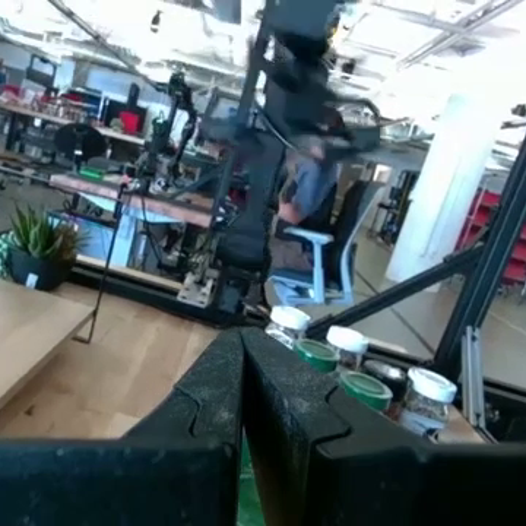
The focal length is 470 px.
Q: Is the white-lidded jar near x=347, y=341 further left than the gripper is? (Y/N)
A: N
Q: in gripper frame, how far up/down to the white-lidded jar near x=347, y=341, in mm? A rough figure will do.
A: down 185 mm
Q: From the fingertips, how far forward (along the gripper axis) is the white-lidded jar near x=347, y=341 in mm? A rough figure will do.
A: 339 mm
